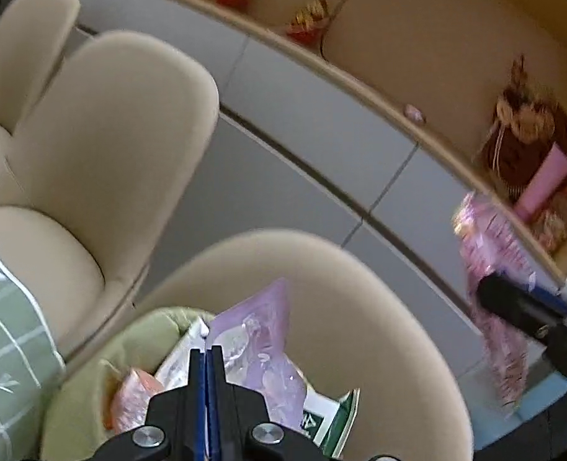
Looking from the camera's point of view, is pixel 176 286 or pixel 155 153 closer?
pixel 176 286

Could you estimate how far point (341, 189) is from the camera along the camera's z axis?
2.602 ft

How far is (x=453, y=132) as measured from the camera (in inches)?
35.31

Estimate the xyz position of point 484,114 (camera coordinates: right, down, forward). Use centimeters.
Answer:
(52.7, -30.0, 84.6)

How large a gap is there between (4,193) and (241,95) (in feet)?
1.924

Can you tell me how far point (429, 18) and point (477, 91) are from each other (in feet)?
0.702

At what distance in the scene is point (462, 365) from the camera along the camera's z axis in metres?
0.768

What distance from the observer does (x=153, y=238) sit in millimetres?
614

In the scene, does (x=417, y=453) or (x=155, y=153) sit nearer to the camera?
(x=417, y=453)

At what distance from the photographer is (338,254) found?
359 mm

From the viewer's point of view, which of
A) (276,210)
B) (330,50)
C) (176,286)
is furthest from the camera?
(330,50)

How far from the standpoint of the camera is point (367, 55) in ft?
3.034

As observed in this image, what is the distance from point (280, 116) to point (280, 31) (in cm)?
30.2

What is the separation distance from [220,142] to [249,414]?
836mm

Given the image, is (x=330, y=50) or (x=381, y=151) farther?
(x=330, y=50)

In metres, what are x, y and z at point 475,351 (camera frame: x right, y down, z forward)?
(0.444, 0.251, 0.747)

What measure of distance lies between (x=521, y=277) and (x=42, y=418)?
0.316m

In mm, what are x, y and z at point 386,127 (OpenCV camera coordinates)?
(205, -201, 708)

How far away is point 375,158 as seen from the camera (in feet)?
2.423

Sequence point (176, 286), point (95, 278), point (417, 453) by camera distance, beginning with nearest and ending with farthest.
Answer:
point (417, 453), point (176, 286), point (95, 278)

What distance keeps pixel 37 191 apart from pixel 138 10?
55.1 cm

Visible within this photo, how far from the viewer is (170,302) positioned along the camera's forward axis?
0.373m

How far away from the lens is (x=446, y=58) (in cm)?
84.3
